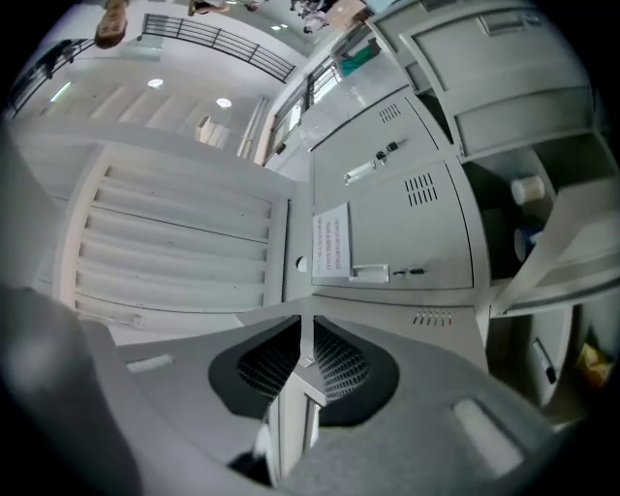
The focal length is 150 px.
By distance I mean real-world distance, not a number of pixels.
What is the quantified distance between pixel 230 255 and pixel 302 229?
718mm

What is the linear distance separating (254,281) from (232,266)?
0.258m

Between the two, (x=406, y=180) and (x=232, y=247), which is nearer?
(x=406, y=180)

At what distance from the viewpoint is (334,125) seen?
1.708 feet

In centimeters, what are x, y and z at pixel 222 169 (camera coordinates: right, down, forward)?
(-71.8, -64.5, 106.0)

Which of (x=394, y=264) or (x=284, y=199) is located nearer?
(x=394, y=264)

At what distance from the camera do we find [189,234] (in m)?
1.051

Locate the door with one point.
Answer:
(291, 416)

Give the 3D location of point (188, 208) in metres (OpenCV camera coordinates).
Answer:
(-1.044, -0.318, 1.063)

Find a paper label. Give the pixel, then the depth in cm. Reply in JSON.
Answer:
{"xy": [330, 242], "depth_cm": 43.4}

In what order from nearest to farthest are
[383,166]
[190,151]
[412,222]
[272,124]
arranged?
1. [412,222]
2. [383,166]
3. [190,151]
4. [272,124]

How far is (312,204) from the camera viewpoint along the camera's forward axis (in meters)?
0.533

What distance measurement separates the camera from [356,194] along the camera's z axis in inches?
15.32

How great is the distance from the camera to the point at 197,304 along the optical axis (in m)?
1.011

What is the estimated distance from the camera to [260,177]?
1291 millimetres

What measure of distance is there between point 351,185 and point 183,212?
135.8 cm

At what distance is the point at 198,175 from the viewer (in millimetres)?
1072

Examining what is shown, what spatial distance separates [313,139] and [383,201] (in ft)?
1.797

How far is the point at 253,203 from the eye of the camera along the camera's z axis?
148.6cm
